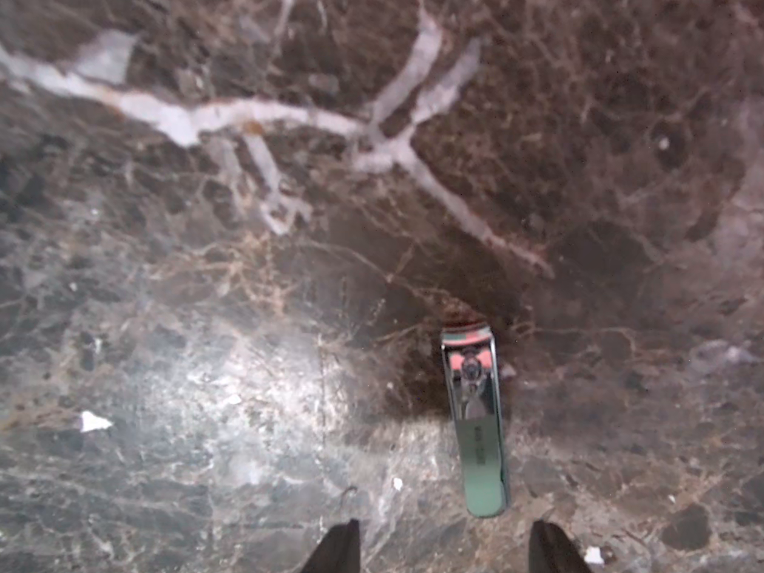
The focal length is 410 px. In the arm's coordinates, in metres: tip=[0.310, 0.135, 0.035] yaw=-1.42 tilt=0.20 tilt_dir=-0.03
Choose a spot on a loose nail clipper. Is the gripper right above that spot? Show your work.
Loose nail clipper: at (476, 424)
Going straight down, the gripper lands at: (440, 477)
Gap right in the picture: about 0.010 m
Gap up in the picture: about 0.017 m
Picture right, in the arm's axes = (cos(yaw), sin(yaw)) = (cos(-1.42), sin(-1.42)) = (0.150, -0.989)
Picture up, in the arm's axes = (-sin(yaw), cos(yaw)) = (0.989, 0.150)
Move = gap right * picture right + gap up * picture up = 0.010 * (0.150, -0.989) + 0.017 * (0.989, 0.150) = (0.018, -0.007) m
Target = tip + move = (0.310, 0.135) + (0.018, -0.007) = (0.328, 0.128) m
Length of the move = sqrt(0.018^2 + (-0.007)^2) = 0.019 m
Lined up (within 0.02 m)? 0.019 < 0.02, so yes
